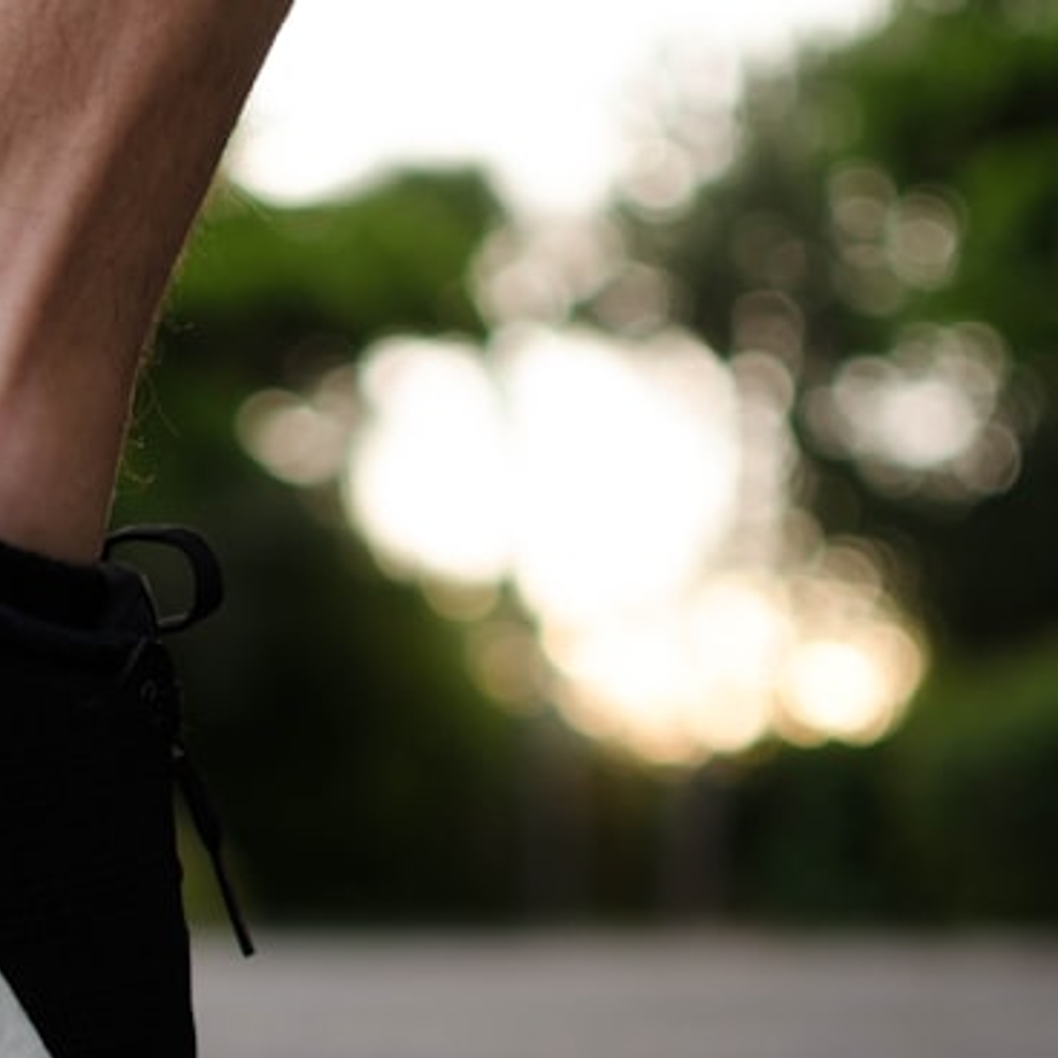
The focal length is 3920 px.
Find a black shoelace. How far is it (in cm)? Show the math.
Pixel: (168, 697)
Endpoints: (156, 524), (242, 955)
Size in the image = √((242 − 156)² + (955 − 524)²) = 439 px
Physical size ≈ 10.3 cm
Distance from the camera = focal length × physical size / size in the image = 3920 × 10.3 / 439 = 92.0 cm
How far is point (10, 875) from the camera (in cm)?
87.7
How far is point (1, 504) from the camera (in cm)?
88.9
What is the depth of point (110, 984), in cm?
88.7
